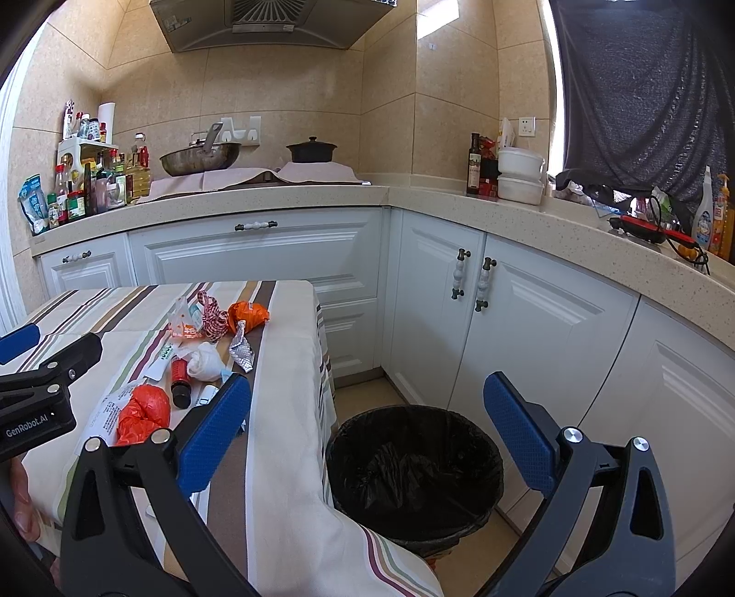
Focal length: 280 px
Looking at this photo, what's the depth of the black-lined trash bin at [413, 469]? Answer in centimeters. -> About 46.3 centimeters.
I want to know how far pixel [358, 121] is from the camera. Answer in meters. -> It's roughly 1.224 meters from the lens.
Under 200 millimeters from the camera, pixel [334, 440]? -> No
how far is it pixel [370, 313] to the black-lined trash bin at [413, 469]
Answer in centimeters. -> Best guess: 60.9 centimeters.
